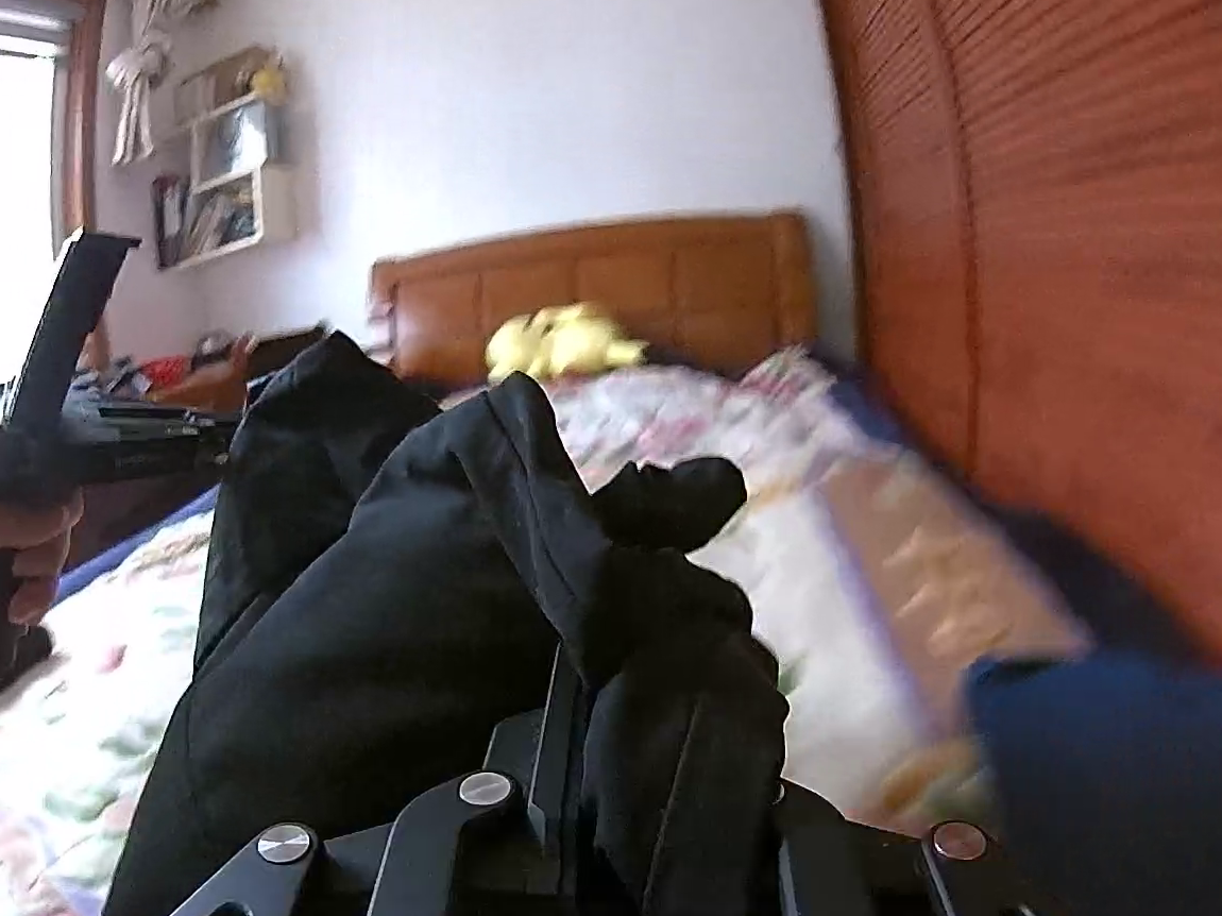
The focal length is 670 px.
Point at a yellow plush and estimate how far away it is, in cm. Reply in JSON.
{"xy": [561, 339], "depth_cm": 189.3}
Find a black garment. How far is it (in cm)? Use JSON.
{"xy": [360, 671], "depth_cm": 12.7}
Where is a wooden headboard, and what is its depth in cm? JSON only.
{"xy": [715, 287], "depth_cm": 200.8}
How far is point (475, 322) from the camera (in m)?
2.053
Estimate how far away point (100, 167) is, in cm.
167.1
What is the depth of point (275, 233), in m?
2.065
